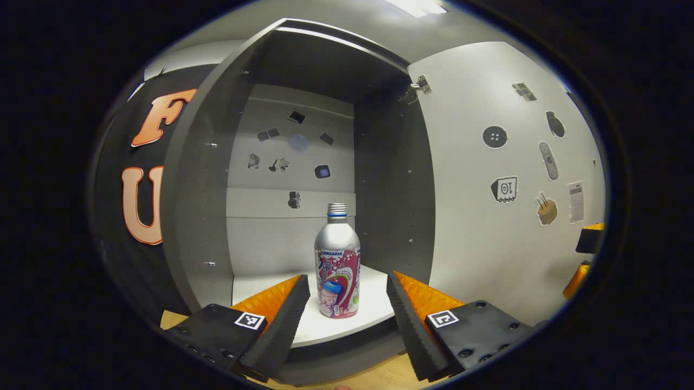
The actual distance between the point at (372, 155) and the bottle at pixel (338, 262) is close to 35.8 centimetres.
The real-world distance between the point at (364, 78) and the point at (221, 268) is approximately 61.6 centimetres.
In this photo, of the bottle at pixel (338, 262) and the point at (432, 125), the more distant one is the point at (432, 125).
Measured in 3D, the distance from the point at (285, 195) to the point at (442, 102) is 44.2 centimetres.
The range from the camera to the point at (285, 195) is 42.6 centimetres.
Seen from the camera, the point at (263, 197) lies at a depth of 39.6 centimetres.
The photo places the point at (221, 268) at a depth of 21.1 centimetres.
